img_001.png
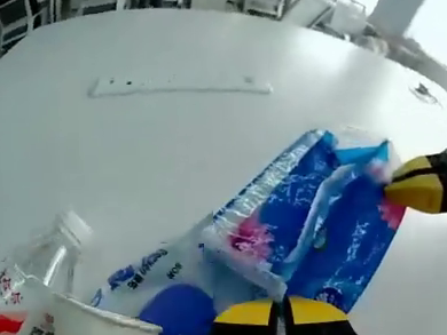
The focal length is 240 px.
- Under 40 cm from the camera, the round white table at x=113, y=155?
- Yep
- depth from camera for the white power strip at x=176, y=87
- 35.9 cm
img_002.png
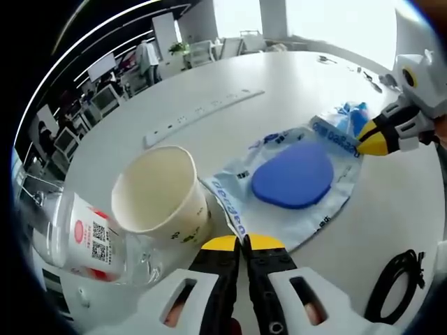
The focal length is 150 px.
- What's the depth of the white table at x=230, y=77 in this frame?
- 42.5 cm
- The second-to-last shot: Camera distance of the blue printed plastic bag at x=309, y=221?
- 13.8 cm
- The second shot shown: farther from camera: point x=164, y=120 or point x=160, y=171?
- Point x=164, y=120
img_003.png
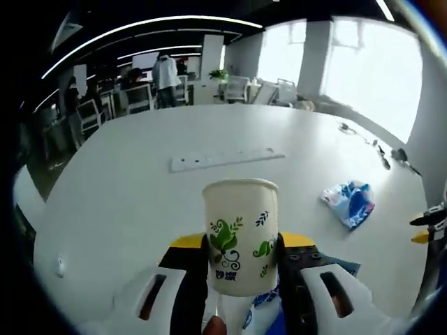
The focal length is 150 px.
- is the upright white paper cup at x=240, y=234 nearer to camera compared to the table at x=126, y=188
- Yep
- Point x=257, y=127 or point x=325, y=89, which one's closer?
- Point x=257, y=127
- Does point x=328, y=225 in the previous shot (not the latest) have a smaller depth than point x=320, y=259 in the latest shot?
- Nope
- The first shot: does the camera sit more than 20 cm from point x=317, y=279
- Nope
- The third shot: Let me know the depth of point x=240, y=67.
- 418.7 cm
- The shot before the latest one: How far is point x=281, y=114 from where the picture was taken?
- 25.0 cm
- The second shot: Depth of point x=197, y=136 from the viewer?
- 23.9 cm
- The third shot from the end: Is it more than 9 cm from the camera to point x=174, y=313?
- Yep
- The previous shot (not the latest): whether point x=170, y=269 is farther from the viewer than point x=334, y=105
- Nope
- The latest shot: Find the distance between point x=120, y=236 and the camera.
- 15.6 cm
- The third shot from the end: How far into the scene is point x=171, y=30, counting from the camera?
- 55.5 cm
